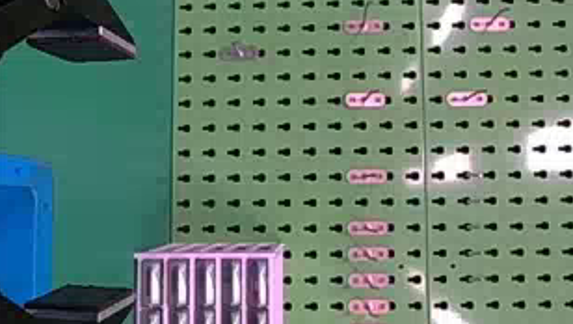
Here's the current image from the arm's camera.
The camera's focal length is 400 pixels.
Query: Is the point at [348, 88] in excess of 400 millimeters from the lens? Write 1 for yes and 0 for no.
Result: 1
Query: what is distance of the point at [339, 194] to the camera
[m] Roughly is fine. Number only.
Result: 0.77
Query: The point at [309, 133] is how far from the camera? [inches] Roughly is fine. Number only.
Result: 31
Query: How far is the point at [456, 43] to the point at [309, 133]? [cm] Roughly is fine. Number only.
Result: 34
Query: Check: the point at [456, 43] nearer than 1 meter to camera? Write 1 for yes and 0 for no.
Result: 1
